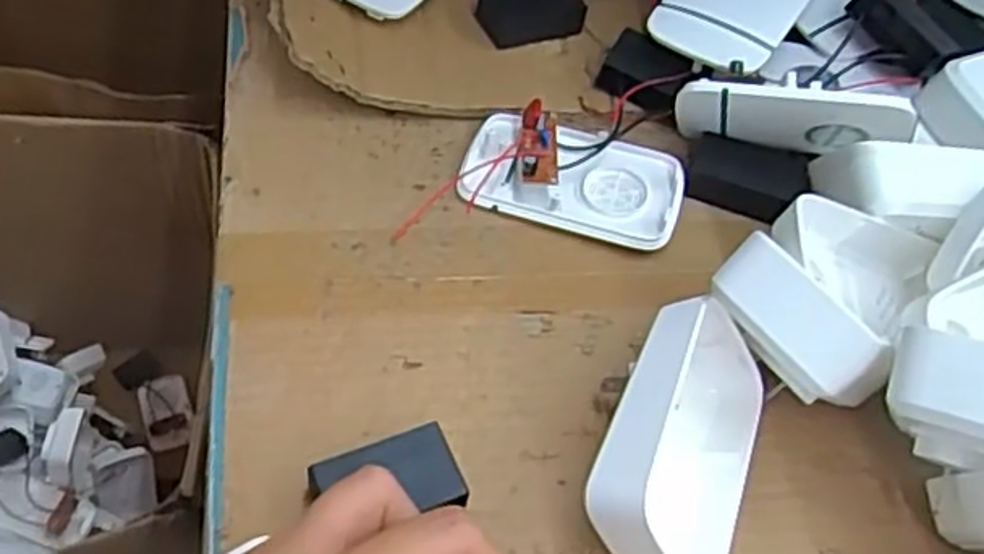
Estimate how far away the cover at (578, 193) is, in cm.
42.4
